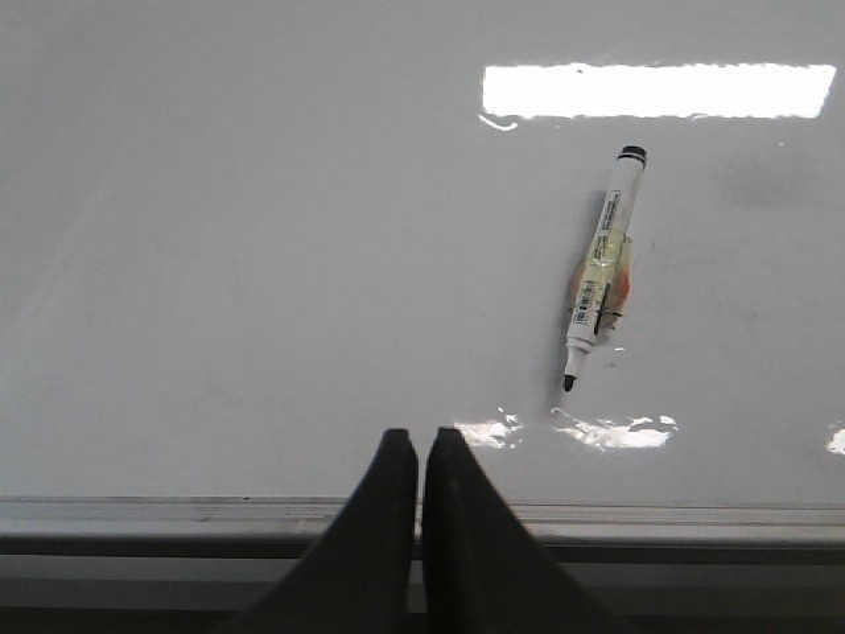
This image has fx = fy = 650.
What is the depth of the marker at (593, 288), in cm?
35.0
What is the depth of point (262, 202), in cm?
37.3
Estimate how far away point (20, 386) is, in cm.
33.9
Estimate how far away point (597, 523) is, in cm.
32.7
